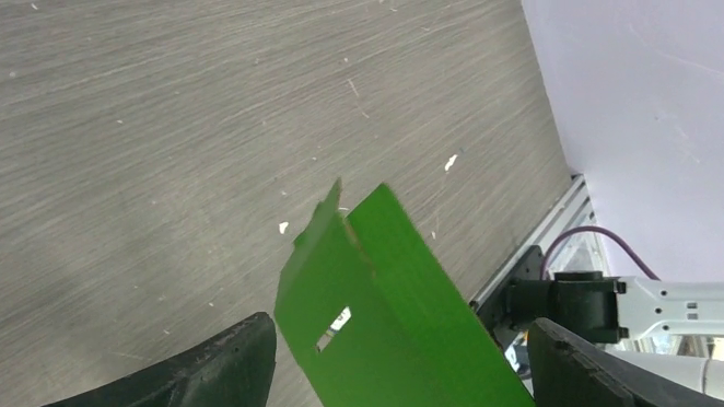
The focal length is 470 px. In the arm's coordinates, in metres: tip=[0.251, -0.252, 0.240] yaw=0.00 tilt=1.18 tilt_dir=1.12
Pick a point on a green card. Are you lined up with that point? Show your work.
Green card: pixel (418, 386)
Spot straight below the gripper: (387, 321)
Gap right in the image ≈ 0.010 m
Gap up in the image ≈ -0.021 m
Image right, in the arm's axes = (cos(yaw), sin(yaw)) = (cos(0.00), sin(0.00)) = (1.000, 0.000)
Image up, in the arm's axes = (-sin(yaw), cos(yaw)) = (0.000, 1.000)
Move = gap right × image right + gap up × image up = 0.010 × (1.000, 0.000) + (-0.021) × (0.000, 1.000) = (0.010, -0.021) m
Target = tip + move = (0.251, -0.252) + (0.010, -0.021) = (0.261, -0.273) m
Distance to move = √(0.010² + (-0.021)²) = 0.023 m
Lined up (within 0.02 m)? 0.023 ≥ 0.02, so no
